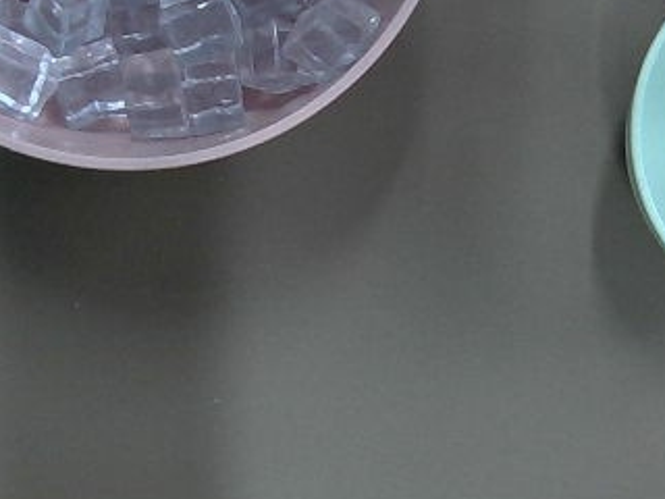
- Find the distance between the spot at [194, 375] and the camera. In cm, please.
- approx. 38.7 centimeters
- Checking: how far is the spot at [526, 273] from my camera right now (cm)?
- approx. 38.8 centimeters
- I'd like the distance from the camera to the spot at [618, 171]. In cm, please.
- approx. 38.9 centimeters
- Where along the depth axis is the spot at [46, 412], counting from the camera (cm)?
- approx. 38.6 centimeters
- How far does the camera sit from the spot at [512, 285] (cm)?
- approx. 38.8 centimeters
